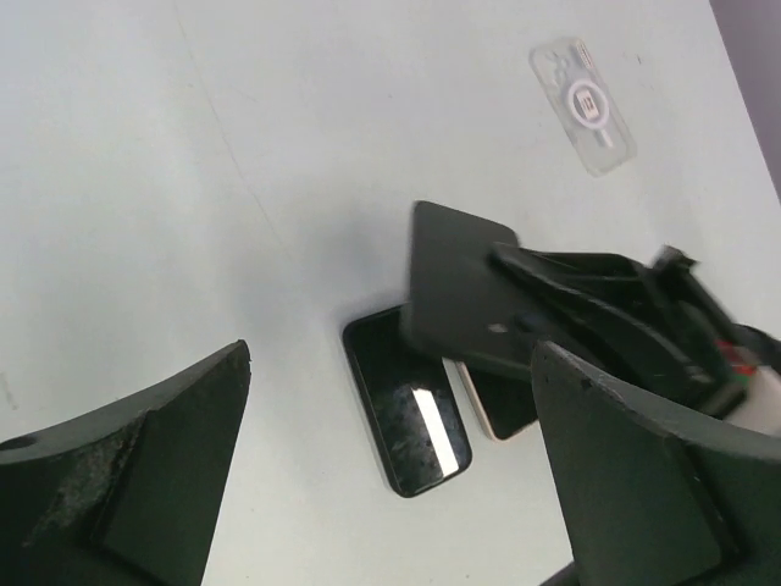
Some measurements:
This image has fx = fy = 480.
<question>I need the width of the dark phone at (405, 390). In metres, please. No need to be exact. Tell me briefly.</question>
<answer>Approximately 0.08 metres.</answer>
<question>Whats the length of the dark phone at (405, 390)
In metres, please. No need to be exact. Tell me briefly.</question>
<answer>0.15 metres.</answer>
<question>Need depth of the dark phone at (405, 390) from the camera. In metres, please. No need to be exact. Tell me briefly.</question>
<answer>It's 0.39 metres away.</answer>
